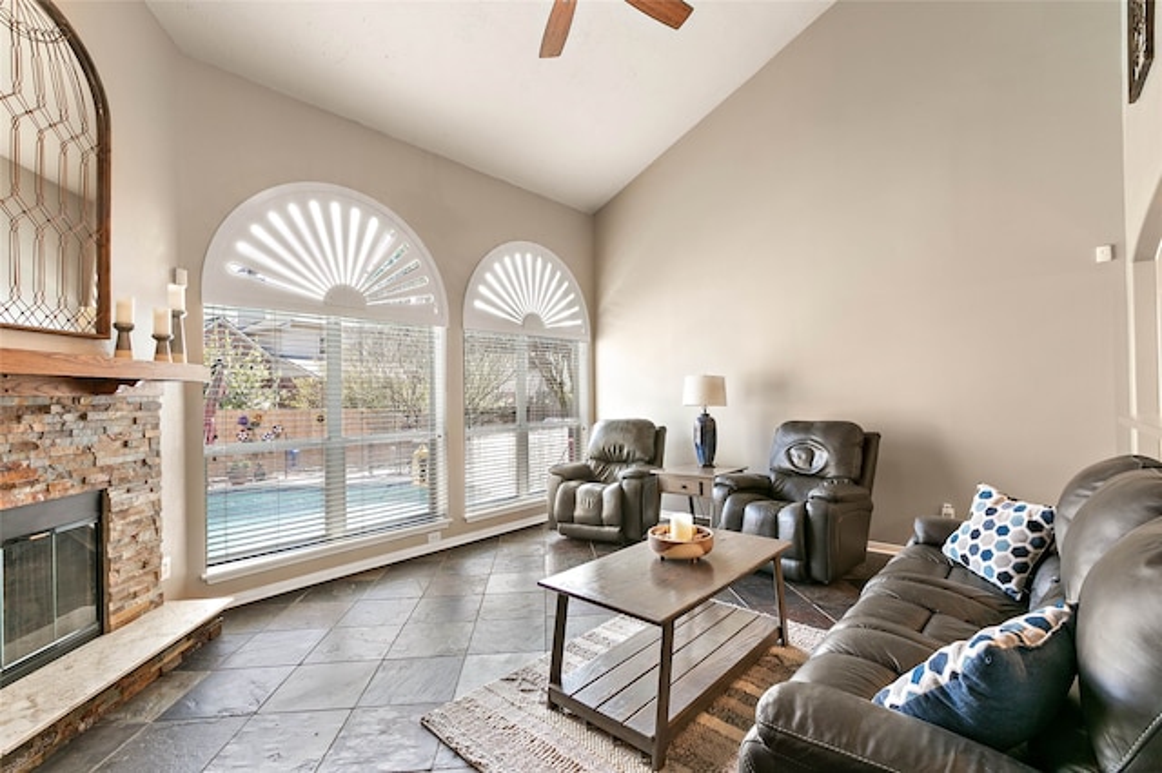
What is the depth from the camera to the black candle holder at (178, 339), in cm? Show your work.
Opposite edges: (177, 309), (179, 362)
True size across the view ≈ 27.2 cm
Size in the image = √((179 - 177)² + (362 - 309)²) = 53 px
Focal length ≈ 520 px
Depth = focal length · true size / size in the image = 520 · 27.2 / 53 = 266.9 cm
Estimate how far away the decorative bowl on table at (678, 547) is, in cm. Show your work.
Opposite edges: (647, 540), (714, 544)
True size across the view ≈ 28.7 cm
Size in the image = √((714 - 647)² + (544 - 540)²) = 67 px
Depth = focal length · true size / size in the image = 520 · 28.7 / 67 = 222.7 cm
